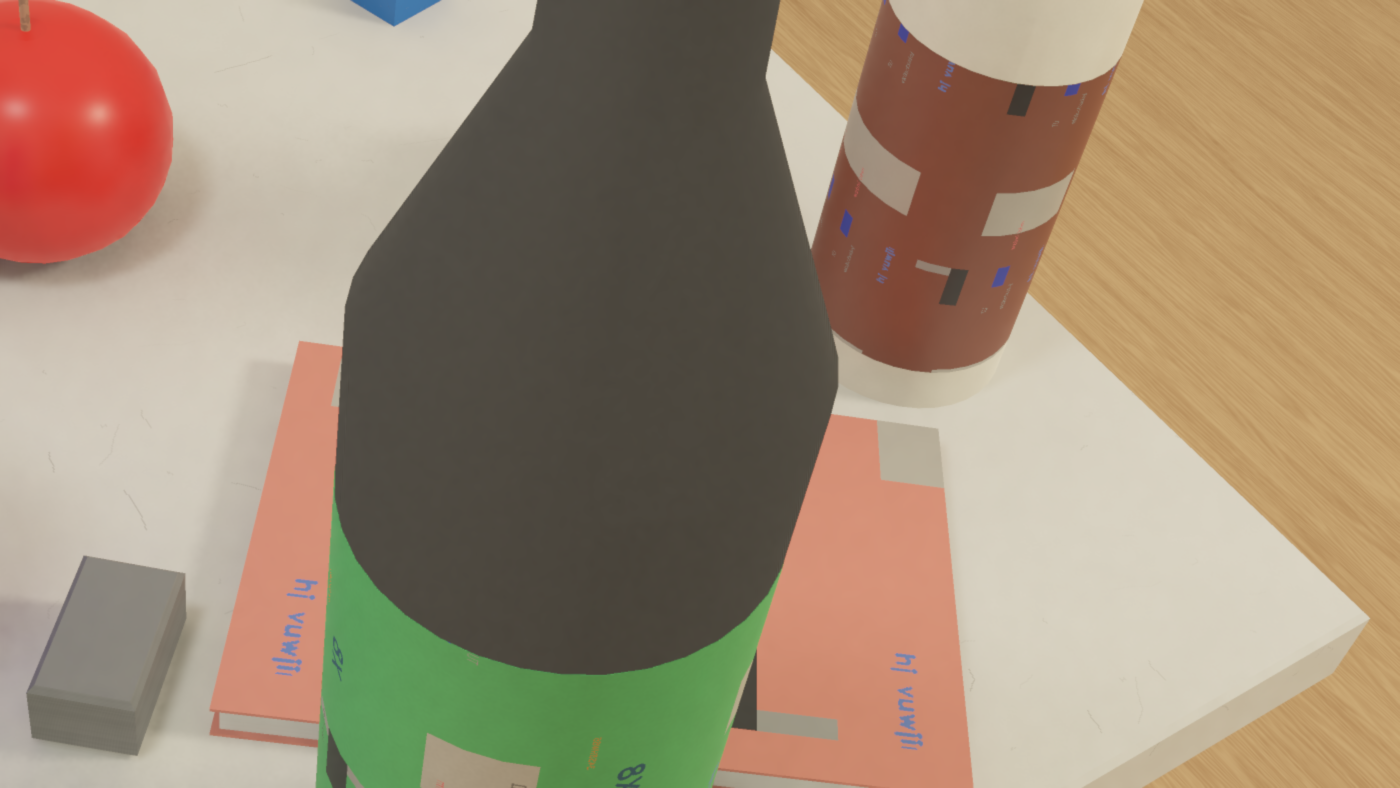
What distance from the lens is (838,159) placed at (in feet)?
1.775

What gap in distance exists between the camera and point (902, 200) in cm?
51.6

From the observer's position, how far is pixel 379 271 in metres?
0.277

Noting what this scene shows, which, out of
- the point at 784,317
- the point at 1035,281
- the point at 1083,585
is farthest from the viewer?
the point at 1035,281

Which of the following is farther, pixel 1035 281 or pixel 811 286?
pixel 1035 281

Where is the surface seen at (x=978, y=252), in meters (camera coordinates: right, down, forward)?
(0.076, -0.039, 0.522)

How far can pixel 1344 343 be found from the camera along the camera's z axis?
181.7 centimetres

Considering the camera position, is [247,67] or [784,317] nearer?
[784,317]

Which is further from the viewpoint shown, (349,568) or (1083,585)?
(1083,585)

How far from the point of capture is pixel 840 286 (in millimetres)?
548

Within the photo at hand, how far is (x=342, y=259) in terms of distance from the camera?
566 mm

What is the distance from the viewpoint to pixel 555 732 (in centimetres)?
30.0

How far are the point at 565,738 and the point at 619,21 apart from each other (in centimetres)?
12.1

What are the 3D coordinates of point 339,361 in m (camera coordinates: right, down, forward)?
(-0.099, -0.009, 0.522)

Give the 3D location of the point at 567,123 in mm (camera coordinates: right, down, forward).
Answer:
(-17, -35, 246)

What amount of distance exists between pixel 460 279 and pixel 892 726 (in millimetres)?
243

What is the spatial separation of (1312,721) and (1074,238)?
0.565 m

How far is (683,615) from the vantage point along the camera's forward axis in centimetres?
28.7

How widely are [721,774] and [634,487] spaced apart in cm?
20.7

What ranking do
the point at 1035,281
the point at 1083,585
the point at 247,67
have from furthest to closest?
the point at 1035,281, the point at 247,67, the point at 1083,585

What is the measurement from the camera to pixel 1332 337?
1820 mm

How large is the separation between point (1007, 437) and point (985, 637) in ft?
0.254
